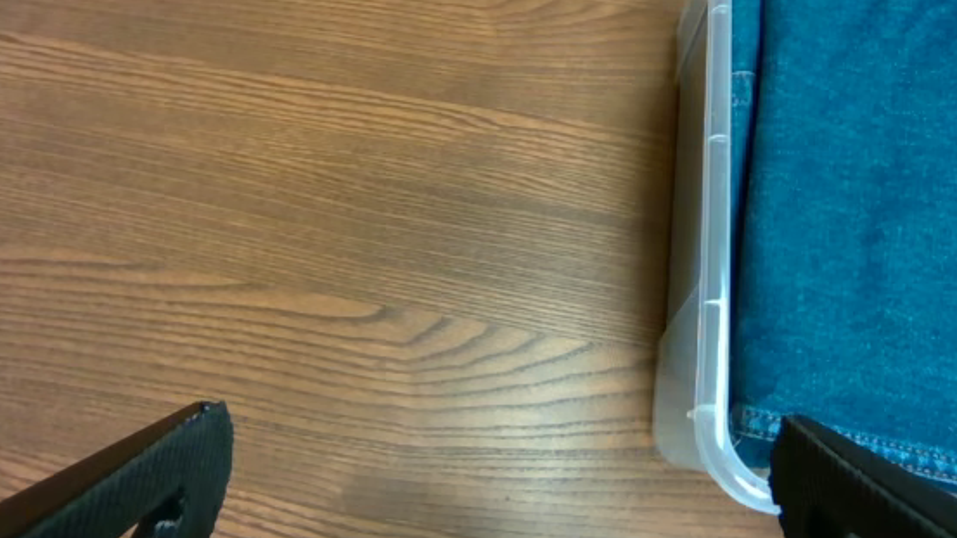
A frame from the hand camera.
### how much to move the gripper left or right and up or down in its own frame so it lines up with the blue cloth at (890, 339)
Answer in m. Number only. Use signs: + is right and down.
(0.173, 0.077)

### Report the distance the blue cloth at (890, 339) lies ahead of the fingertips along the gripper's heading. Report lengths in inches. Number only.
5.1

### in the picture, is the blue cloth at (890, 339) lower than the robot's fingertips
no

